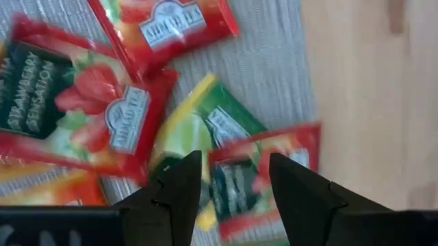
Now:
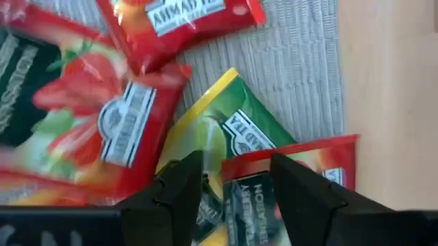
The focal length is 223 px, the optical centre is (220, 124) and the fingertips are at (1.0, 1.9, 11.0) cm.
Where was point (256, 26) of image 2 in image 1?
[232, 36]
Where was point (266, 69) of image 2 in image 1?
[241, 69]
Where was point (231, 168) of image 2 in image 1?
[216, 156]
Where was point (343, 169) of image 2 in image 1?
[306, 151]
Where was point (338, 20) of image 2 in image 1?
[303, 29]
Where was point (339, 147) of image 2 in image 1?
[305, 134]
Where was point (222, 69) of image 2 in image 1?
[205, 71]
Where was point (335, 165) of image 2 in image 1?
[301, 148]
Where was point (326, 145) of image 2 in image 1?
[294, 133]
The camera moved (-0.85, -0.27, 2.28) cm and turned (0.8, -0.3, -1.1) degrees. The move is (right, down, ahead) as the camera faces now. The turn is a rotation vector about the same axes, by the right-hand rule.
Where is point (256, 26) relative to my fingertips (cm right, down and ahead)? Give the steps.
Same point in image 1: (232, 36)
Lens distortion: small
Without the rotation = (232, 36) rotated by (-0.8, 0.3, 1.1) degrees = (235, 40)
Parallax in x = 235 - 256 = -21 px
Pixels from centre = 235 - 220 = 15 px
Depth = (focal length * move right - pixels from centre * move ahead) / parallax = (223 * (-0.85) - 15 * 2.28) / (-21) = (-189.55 - 34.2) / (-21) = -223.75 / (-21) = 10.7 cm
Right of the camera = (x - centre x) * depth / focal length = (256 - 220) * 10.7 / 223 = 1.7 cm
Down from the camera = (y - centre y) * depth / focal length = (26 - 124) * 10.7 / 223 = -4.7 cm
From the fingertips = (right, down, depth) - fingertips = (1.7, -4.7, 10.7) - (1.0, 1.9, 11.0) = (0.7, -6.6, -0.3) cm
Between the fingers? no
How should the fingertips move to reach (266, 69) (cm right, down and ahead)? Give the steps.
Same point in image 1: (241, 69)
Lens distortion: small
Without the rotation = (241, 69) rotated by (-0.8, 0.3, 1.1) degrees = (243, 73)
Parallax in x = 243 - 266 = -23 px
Pixels from centre = 243 - 220 = 23 px
Depth = (focal length * move right - pixels from centre * move ahead) / parallax = (223 * (-0.85) - 23 * 2.28) / (-23) = (-189.55 - 52.44) / (-23) = -241.99 / (-23) = 10.5 cm
Right of the camera = (x - centre x) * depth / focal length = (266 - 220) * 10.5 / 223 = 2.2 cm
Down from the camera = (y - centre y) * depth / focal length = (69 - 124) * 10.5 / 223 = -2.6 cm
From the fingertips = (right, down, depth) - fingertips = (2.2, -2.6, 10.5) - (1.0, 1.9, 11.0) = (1.2, -4.5, -0.5) cm
Between the fingers? no
